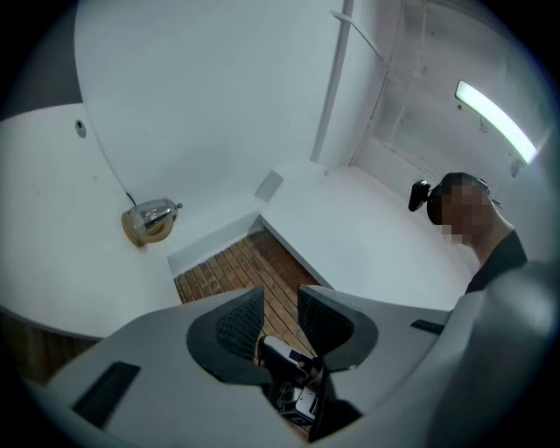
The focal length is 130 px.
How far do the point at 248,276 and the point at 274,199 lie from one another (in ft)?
1.79

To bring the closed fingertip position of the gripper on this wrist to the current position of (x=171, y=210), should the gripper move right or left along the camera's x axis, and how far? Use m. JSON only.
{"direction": "left", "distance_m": 0.424}

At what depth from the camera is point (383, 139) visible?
1.29 meters

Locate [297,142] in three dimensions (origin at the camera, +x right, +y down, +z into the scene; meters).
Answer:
(0.133, -0.607, 0.905)

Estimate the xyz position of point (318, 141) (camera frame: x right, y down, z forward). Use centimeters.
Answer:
(34.2, -70.3, 101.5)

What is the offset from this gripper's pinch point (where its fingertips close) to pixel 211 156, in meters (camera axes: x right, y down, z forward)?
(-0.355, -0.389, 0.476)

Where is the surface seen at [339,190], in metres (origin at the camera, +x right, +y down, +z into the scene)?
(0.603, -0.318, 1.229)

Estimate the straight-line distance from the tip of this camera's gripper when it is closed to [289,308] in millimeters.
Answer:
720

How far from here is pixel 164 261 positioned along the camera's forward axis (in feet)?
1.74

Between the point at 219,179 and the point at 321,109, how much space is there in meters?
0.93

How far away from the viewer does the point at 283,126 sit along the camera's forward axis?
2.434 ft

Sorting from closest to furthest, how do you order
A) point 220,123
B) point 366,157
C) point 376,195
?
point 220,123, point 376,195, point 366,157

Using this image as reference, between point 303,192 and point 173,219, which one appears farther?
point 303,192

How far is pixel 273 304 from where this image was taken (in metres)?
0.68

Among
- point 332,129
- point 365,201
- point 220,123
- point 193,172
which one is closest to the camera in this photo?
point 220,123

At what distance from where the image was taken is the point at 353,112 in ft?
3.14

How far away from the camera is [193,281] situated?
2.255ft

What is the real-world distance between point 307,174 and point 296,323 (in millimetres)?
1034

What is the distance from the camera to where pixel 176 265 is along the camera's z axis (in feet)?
2.13

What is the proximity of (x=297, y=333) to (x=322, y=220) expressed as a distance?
74.3 centimetres

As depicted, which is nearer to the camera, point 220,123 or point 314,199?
point 220,123

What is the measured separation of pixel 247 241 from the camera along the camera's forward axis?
0.93m

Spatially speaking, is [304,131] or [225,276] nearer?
[225,276]

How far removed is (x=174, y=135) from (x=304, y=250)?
2.873 ft

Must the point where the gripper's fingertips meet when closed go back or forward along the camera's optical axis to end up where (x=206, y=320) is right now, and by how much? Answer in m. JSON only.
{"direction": "back", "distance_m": 0.053}

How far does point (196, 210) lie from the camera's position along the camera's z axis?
72.1 cm

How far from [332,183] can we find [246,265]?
1.13 metres
